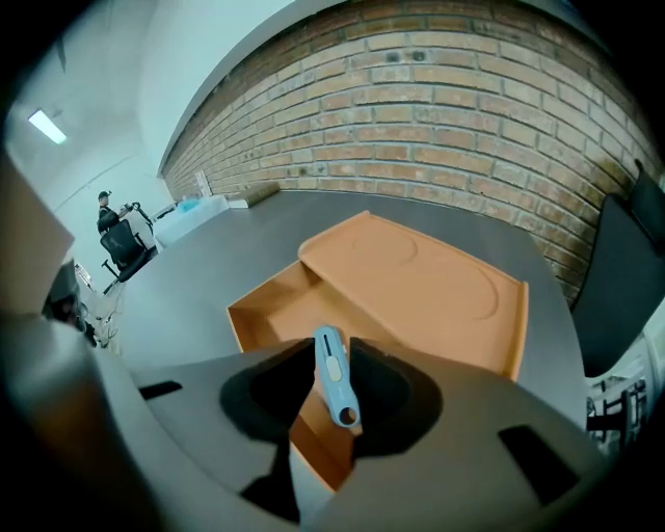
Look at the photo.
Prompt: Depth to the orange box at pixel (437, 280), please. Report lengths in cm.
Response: 13.9

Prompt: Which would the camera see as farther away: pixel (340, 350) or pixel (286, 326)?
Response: pixel (286, 326)

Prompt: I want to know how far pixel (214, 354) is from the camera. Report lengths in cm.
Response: 16.8

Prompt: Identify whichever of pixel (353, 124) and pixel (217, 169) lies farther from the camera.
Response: pixel (217, 169)

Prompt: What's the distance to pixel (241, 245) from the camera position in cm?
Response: 37.6

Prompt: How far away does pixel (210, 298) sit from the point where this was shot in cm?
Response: 24.8

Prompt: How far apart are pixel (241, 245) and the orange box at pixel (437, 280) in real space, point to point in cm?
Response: 42.2

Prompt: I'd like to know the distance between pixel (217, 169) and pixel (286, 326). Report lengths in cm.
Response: 132.4

